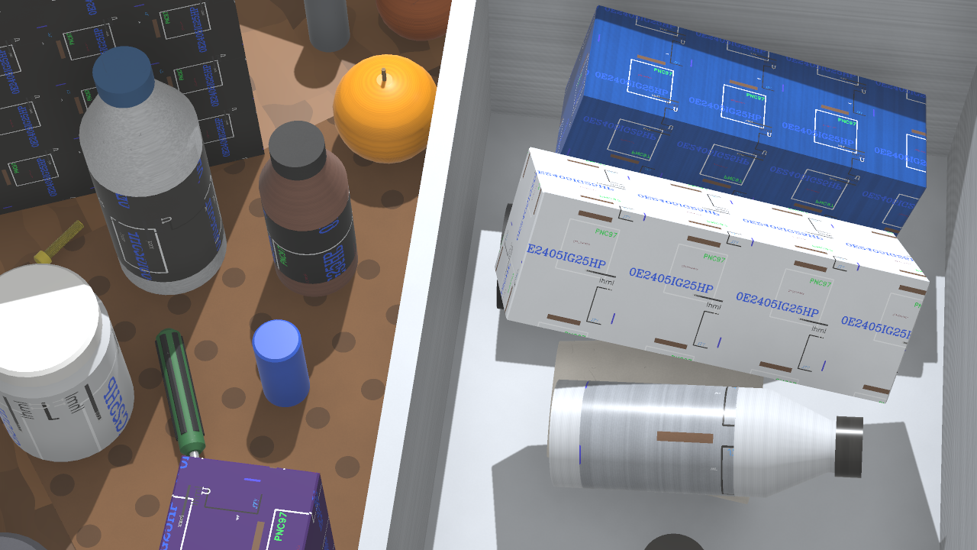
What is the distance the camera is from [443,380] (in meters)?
1.129

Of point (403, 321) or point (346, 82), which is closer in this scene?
point (403, 321)

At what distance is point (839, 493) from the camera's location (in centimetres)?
112.6

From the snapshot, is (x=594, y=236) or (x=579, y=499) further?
(x=579, y=499)

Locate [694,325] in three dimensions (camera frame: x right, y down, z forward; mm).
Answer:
(102, 25, 1024)

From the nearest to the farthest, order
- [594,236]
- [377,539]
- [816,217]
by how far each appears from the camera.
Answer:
[377,539]
[594,236]
[816,217]

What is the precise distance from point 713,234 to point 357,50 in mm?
359

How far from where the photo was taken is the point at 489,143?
124.6cm

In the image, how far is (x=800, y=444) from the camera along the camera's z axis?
3.302ft

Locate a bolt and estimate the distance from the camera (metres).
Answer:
(58, 244), 1.210 metres

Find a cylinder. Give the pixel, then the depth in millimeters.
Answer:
(281,363), 1115 millimeters

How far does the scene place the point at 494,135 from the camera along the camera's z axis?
4.096 feet

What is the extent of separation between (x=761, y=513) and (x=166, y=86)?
0.394 meters

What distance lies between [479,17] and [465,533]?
0.279m

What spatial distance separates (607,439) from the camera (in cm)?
101.5

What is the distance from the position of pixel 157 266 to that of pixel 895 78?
43.2 cm

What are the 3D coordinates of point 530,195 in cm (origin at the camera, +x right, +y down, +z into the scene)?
(2.1, -3.9, 102.2)

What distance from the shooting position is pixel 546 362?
1.170 metres

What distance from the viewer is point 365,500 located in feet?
3.713
